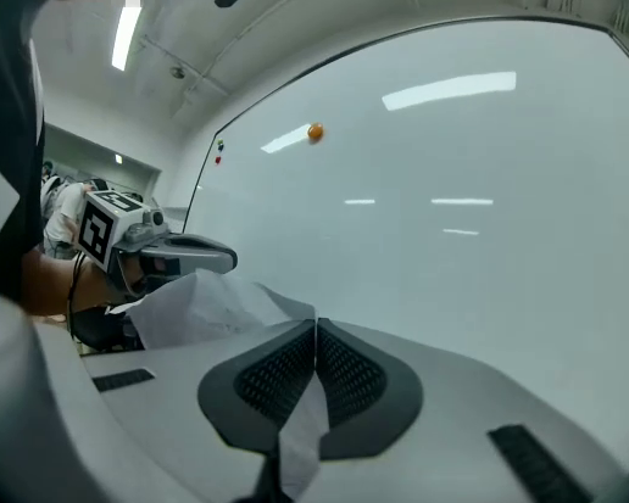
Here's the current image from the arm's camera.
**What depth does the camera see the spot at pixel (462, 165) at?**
5.2 inches

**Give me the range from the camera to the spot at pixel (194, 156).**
79.3 inches

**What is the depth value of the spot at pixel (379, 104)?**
7.6 inches

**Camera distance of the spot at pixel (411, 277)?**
6.1 inches

